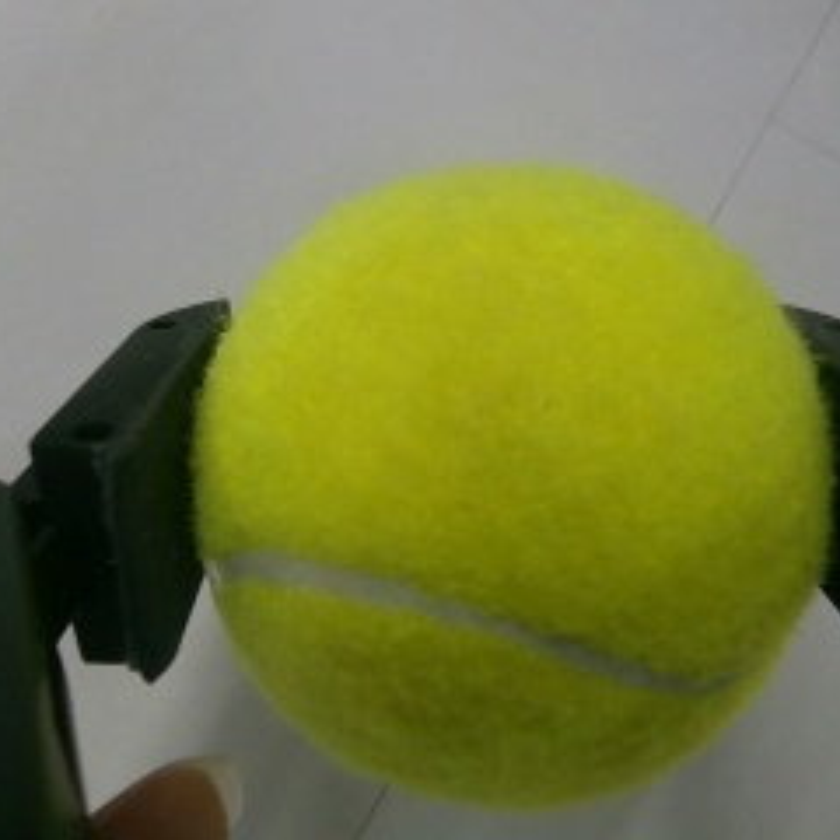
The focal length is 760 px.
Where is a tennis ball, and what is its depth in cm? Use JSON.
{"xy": [516, 470], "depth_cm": 6.6}
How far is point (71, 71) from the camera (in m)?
0.15
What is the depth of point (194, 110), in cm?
15.2
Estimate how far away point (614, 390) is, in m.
0.07
